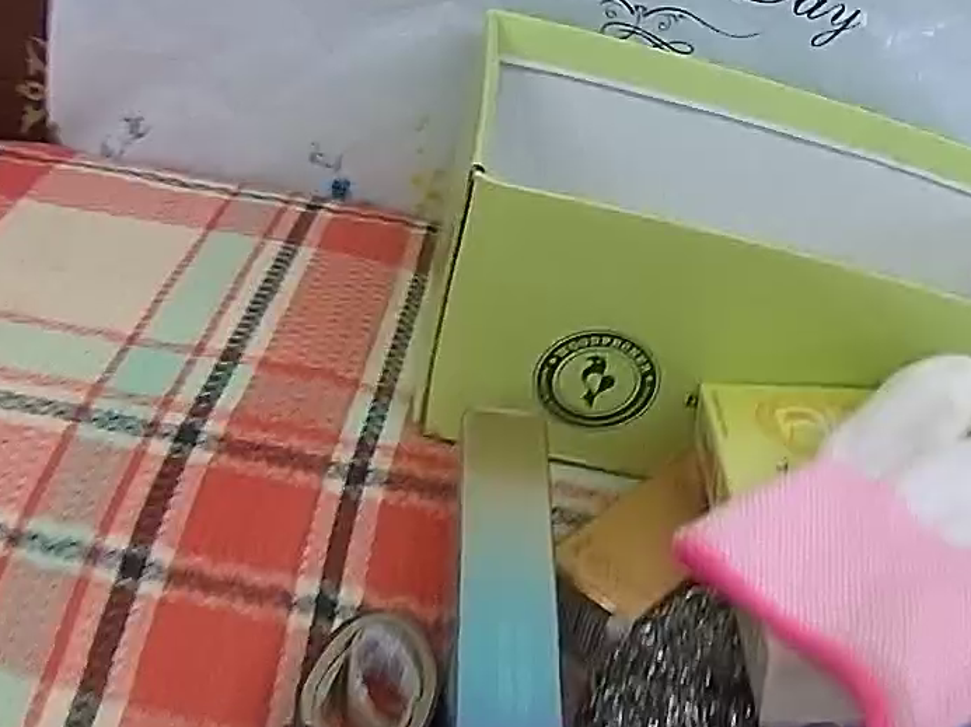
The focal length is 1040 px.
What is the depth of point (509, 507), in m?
0.247
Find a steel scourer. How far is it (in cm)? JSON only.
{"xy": [657, 677], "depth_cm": 22.0}
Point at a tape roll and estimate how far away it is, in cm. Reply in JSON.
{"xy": [373, 695], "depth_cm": 22.6}
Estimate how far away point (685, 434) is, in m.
0.308
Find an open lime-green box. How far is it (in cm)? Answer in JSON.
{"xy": [797, 324], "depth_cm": 28.1}
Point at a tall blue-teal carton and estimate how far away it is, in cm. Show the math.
Location: (513, 661)
Endpoints: (447, 688), (562, 684)
Apparent size = sqrt((562 - 447)^2 + (688 - 684)^2) = 115 px
Actual size ≈ 2.3 cm
Distance from the camera = focal length * actual size / apparent size = 1040 * 2.3 / 115 = 20.8 cm
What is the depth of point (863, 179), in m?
0.412
